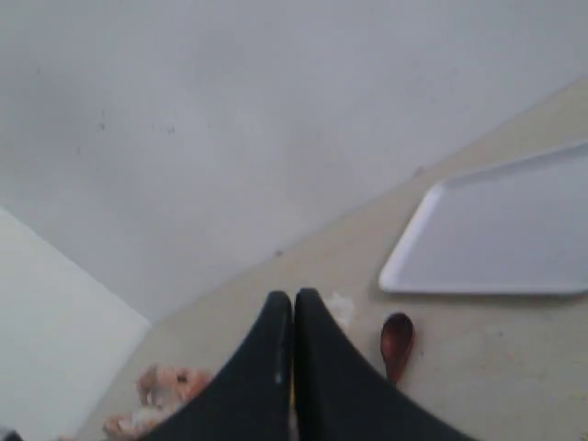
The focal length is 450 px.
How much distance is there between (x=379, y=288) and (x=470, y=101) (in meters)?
0.283

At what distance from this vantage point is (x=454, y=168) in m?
0.662

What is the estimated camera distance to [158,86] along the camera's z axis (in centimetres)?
71.0

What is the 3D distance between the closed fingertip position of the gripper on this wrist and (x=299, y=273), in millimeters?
657

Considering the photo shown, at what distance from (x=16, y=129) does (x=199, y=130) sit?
35.0 centimetres

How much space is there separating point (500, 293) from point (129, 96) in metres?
0.606

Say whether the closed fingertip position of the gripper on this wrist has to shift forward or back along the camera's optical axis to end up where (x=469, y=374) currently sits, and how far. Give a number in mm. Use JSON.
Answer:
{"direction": "forward", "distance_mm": 255}

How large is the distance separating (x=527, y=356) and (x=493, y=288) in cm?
8.5

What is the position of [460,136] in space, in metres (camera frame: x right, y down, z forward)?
(0.241, -0.092, 0.650)

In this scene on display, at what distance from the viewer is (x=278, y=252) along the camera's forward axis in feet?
2.804

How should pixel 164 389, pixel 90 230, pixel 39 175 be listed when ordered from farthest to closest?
pixel 90 230 > pixel 39 175 > pixel 164 389

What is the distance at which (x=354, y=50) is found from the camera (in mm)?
616

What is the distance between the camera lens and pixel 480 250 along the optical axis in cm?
48.2

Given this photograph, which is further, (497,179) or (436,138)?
(436,138)

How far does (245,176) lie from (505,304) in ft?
1.569

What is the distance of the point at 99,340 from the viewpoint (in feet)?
3.084

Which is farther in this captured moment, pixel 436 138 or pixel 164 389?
pixel 436 138

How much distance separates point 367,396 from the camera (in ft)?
0.234

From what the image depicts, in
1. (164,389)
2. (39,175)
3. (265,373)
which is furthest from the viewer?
(39,175)

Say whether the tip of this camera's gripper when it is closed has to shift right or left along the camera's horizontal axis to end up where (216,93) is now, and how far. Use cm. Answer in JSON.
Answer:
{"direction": "left", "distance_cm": 11.6}

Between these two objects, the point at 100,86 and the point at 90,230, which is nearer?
the point at 100,86

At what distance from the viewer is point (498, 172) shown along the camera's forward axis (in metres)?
0.564

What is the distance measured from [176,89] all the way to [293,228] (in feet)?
1.020

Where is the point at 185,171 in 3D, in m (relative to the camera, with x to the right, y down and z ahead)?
(-0.188, -0.052, 0.797)

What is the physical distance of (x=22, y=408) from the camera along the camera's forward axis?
80.0 centimetres

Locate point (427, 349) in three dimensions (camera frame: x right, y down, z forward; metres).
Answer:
(0.128, 0.140, 0.429)

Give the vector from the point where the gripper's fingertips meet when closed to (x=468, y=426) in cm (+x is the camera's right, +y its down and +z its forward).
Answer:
(13.2, 13.7, 22.1)
